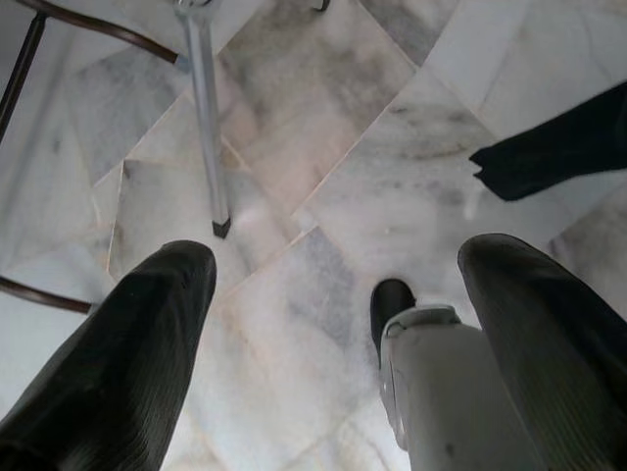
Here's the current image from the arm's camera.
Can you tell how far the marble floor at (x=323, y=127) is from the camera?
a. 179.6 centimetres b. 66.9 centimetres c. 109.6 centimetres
b

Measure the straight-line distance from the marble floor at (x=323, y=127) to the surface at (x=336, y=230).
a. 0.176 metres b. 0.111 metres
a

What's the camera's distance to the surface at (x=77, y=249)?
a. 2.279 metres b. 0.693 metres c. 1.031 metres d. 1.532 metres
b

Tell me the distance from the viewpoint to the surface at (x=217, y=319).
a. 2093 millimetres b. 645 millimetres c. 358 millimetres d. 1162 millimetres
b

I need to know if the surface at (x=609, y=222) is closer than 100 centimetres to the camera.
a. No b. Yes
b

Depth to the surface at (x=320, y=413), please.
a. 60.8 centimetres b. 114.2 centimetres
a

